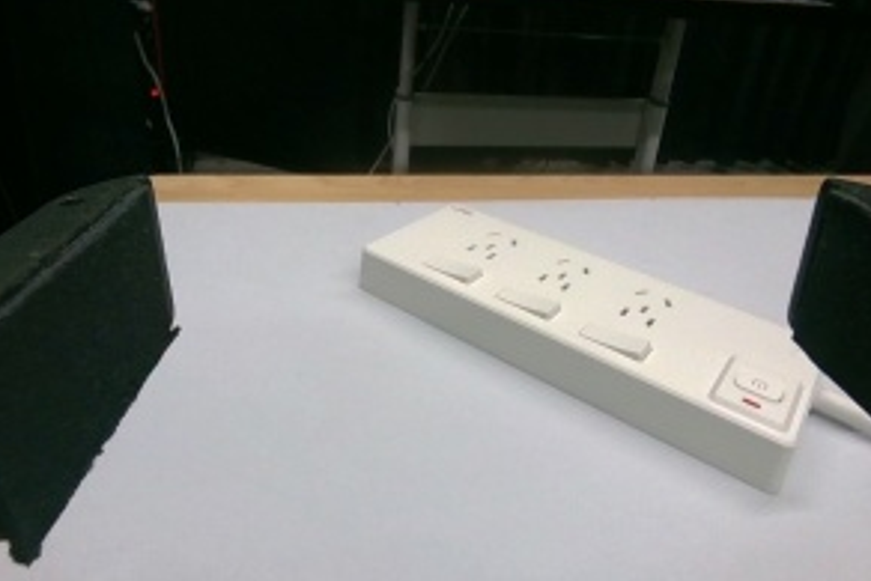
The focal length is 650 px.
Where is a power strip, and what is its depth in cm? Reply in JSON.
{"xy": [675, 362], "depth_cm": 27.5}
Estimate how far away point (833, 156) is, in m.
2.649
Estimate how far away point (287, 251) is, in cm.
38.3
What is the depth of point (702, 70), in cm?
243.6
